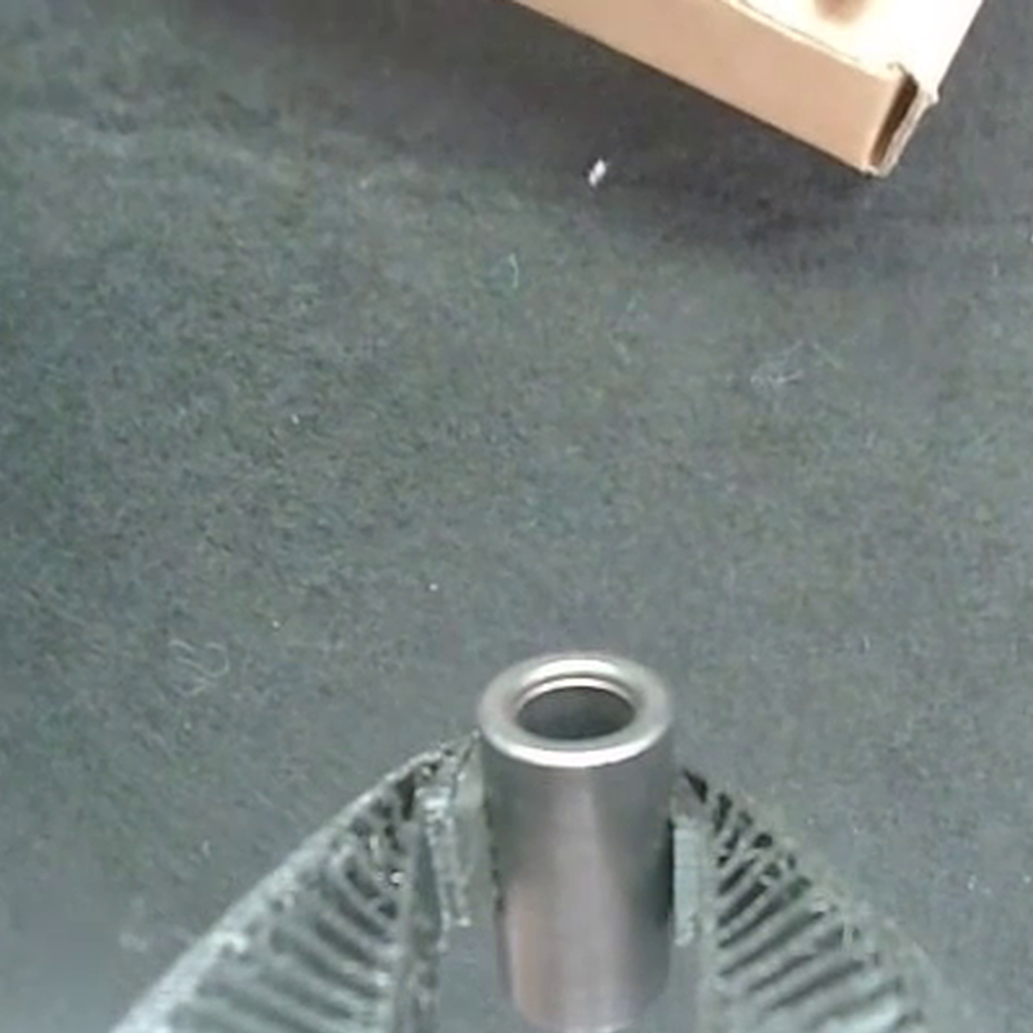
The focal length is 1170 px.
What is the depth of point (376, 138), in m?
0.21
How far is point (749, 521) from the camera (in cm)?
20.4
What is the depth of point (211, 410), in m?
0.22
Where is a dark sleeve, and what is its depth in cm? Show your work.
Position in the image: (576, 842)
Edge pixels: (489, 852), (670, 837)
Size in the image = √((670 - 489)² + (852 - 837)²) = 182 px
Physical size ≈ 1.9 cm
Depth = focal length × physical size / size in the image = 1170 × 1.9 / 182 = 12.2 cm
